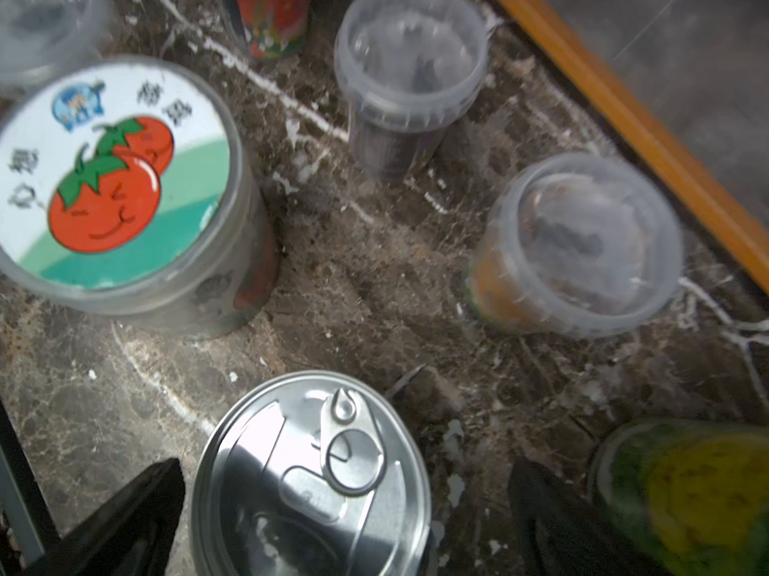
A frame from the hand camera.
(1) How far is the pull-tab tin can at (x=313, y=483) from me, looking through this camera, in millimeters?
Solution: 107 millimeters
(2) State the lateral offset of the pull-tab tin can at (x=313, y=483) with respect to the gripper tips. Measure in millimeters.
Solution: left: 9 millimeters
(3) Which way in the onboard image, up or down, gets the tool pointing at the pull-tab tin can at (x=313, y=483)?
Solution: down
